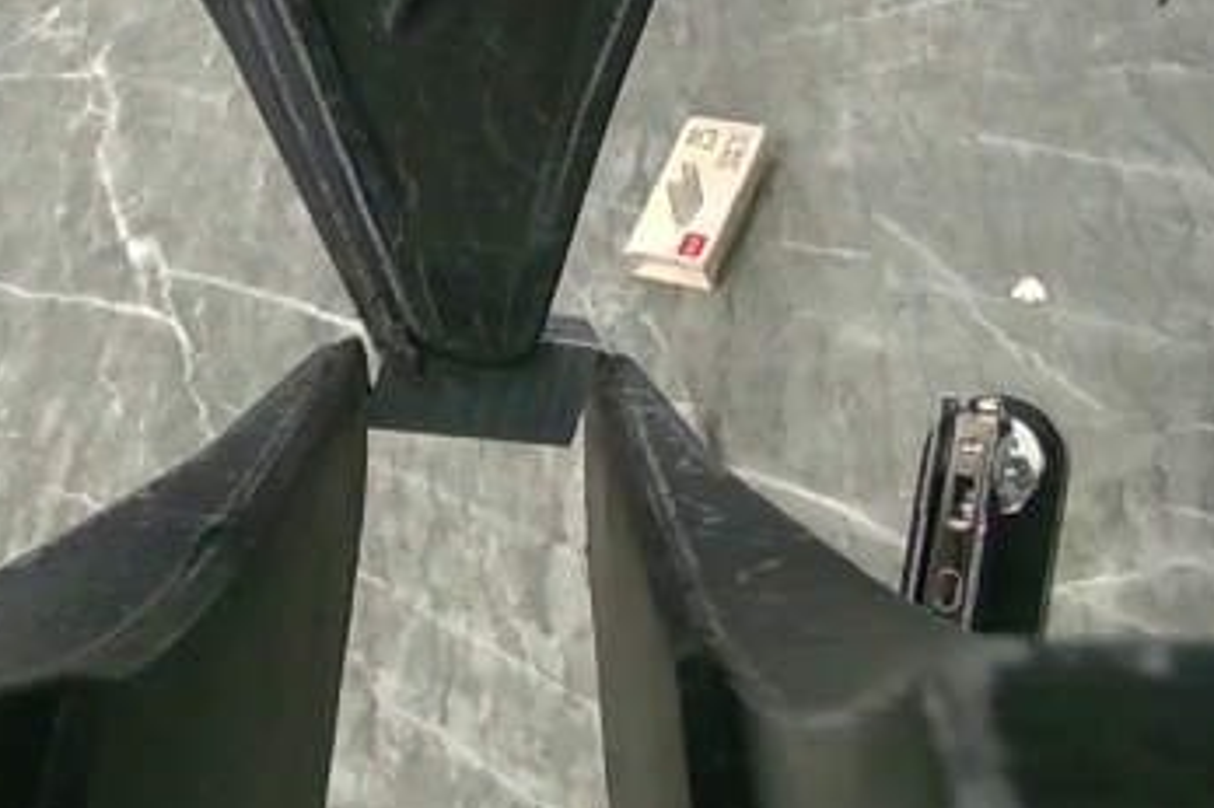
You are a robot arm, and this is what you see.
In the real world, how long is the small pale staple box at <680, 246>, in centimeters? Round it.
That's around 6 cm.
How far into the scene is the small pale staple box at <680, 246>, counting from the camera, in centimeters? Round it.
It's roughly 43 cm from the lens.
